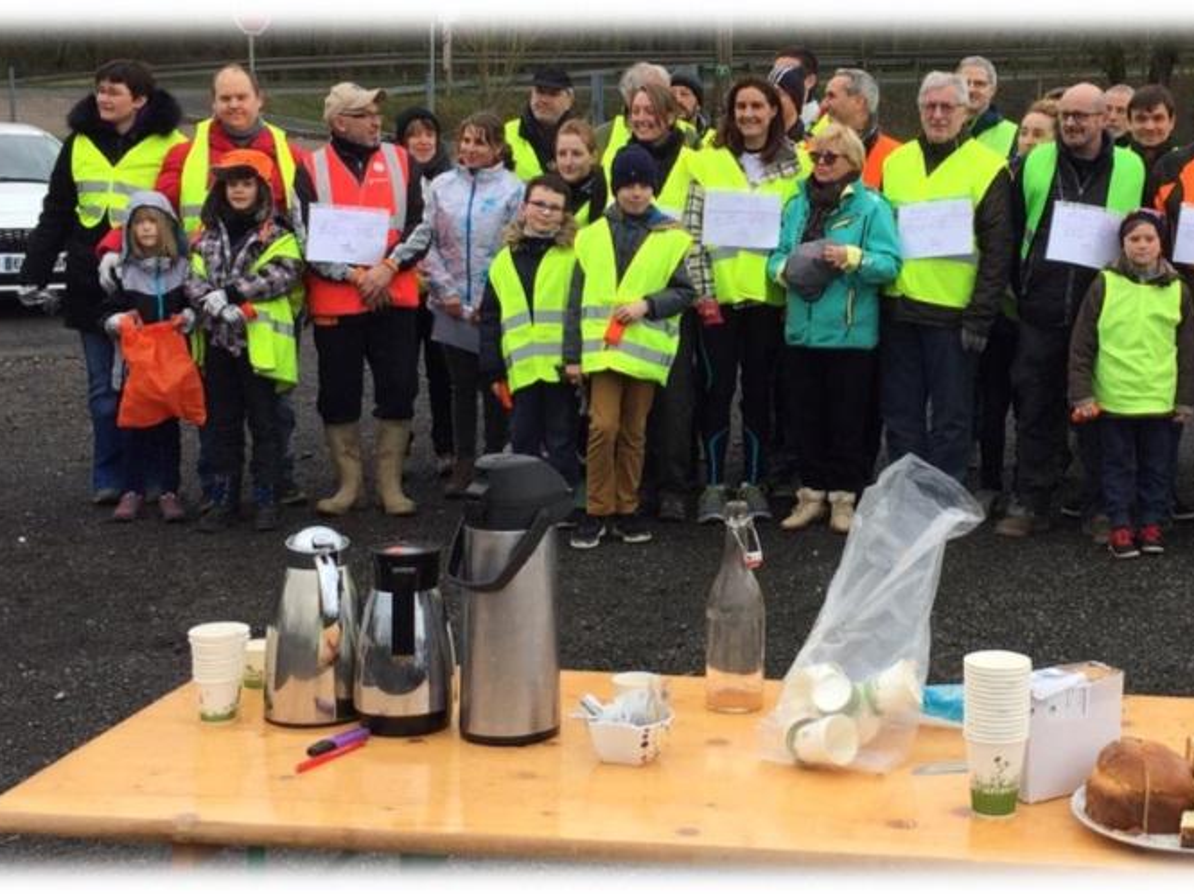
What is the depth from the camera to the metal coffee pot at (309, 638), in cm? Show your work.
Opposite edges: (312, 525), (308, 728)
Physical span parallel to the image plane ≈ 37.2 cm
Apparent span = sqrt((312 - 308)^2 + (728 - 525)^2) = 203 px
Focal length ≈ 1780 px
Depth = focal length * physical span / apparent span = 1780 * 37.2 / 203 = 326.2 cm
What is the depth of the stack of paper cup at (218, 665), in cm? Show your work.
Opposite edges: (216, 621), (226, 720)
Physical span parallel to the image plane ≈ 18.4 cm
Apparent span = sqrt((226 - 216)^2 + (720 - 621)^2) = 100 px
Depth = focal length * physical span / apparent span = 1780 * 18.4 / 100 = 327.5 cm
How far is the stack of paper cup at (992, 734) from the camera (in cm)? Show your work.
Opposite edges: (997, 649), (997, 817)
Physical span parallel to the image plane ≈ 26.4 cm
Apparent span = 817 - 649 = 168 px
Depth = focal length * physical span / apparent span = 1780 * 26.4 / 168 = 279.7 cm
